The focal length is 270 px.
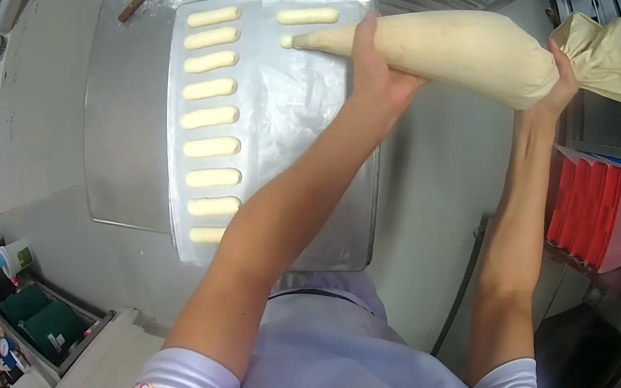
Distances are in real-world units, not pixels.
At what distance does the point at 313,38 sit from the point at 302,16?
0.041 m

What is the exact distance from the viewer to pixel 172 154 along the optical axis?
384 mm

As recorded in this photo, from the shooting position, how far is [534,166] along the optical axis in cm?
23.4

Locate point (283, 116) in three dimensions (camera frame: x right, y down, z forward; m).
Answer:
(-0.039, -0.114, 0.380)

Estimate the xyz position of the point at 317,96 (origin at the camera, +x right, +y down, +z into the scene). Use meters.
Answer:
(0.011, -0.143, 0.372)

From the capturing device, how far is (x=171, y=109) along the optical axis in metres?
0.366

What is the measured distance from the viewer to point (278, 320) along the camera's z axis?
332 millimetres

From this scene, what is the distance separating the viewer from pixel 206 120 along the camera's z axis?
1.210ft

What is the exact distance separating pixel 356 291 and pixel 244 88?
452mm

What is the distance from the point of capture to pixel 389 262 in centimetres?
140.7

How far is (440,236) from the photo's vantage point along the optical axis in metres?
1.223

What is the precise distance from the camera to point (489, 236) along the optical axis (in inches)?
12.05

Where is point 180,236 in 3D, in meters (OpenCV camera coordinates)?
(-0.224, 0.075, 0.417)

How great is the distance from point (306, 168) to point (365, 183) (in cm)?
15.4

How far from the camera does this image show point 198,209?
1.325 ft

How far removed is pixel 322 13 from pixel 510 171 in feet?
1.138

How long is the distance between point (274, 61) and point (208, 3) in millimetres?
163

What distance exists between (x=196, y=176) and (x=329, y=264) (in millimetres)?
260
